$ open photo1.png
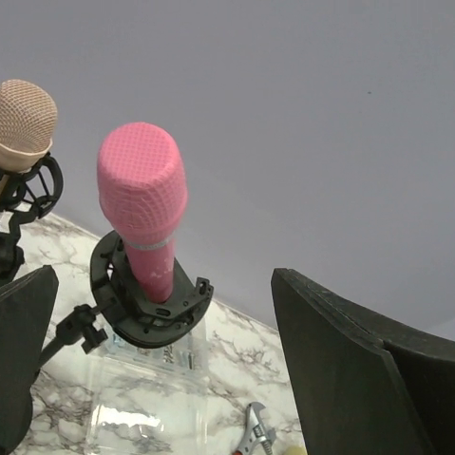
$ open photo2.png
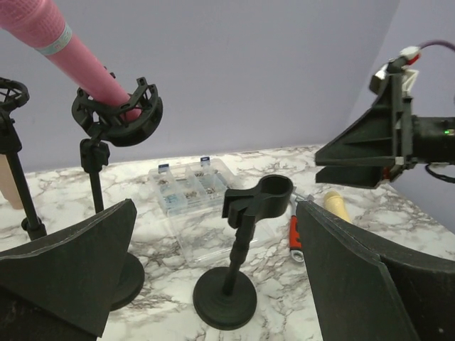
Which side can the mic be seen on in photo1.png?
left

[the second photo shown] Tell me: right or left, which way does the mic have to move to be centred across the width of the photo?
right

